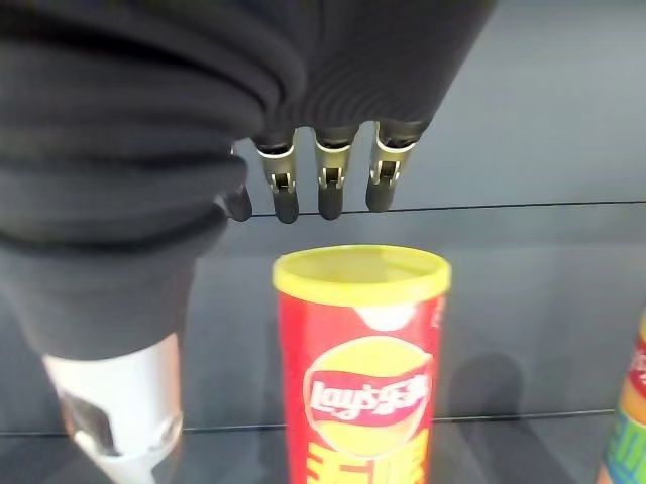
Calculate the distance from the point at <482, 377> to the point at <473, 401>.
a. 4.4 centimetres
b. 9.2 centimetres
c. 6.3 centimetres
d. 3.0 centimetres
d.
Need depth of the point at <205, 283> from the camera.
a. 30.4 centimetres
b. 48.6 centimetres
a.
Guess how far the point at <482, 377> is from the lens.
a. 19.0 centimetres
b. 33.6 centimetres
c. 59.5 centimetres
b.
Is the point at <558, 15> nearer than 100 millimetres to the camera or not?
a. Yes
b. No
b.
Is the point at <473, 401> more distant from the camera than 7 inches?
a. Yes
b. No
a.
